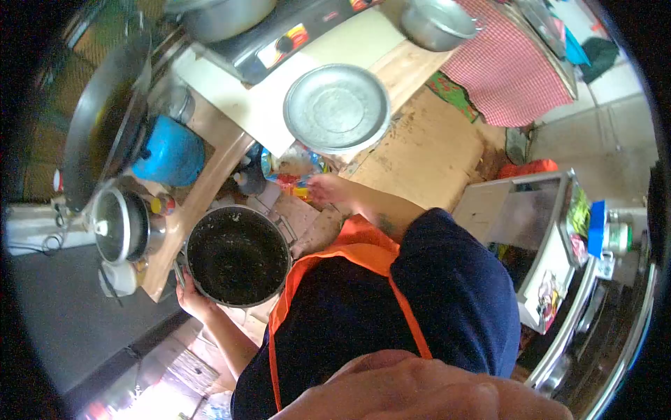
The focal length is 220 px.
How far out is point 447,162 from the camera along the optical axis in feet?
3.91

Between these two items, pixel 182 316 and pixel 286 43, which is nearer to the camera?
pixel 286 43

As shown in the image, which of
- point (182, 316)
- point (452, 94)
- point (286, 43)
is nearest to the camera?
point (286, 43)

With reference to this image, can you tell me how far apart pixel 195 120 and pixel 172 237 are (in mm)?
441

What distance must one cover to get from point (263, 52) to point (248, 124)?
214mm

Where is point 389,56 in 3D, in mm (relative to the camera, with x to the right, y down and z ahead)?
(170, -509, 539)

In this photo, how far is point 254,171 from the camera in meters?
1.02

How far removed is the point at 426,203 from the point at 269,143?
41.37 inches

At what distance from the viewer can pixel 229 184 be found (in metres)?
0.90

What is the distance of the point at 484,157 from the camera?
1197 millimetres

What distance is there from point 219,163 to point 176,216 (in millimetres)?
261

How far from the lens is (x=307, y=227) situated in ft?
3.71

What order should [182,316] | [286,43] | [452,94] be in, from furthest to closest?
[452,94] > [182,316] > [286,43]

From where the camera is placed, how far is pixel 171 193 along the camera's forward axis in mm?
613

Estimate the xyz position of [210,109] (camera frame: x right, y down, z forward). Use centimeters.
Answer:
(-46.5, -39.0, 63.0)

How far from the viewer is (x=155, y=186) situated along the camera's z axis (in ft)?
1.94

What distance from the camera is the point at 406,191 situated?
4.082 feet

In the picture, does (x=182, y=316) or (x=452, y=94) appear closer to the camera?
(x=182, y=316)

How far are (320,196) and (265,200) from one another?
673 millimetres

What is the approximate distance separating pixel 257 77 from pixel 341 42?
0.30 m

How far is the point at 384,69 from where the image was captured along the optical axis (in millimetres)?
541

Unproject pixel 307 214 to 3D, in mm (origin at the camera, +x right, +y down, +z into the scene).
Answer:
(-156, -5, 1142)

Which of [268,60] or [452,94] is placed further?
[452,94]
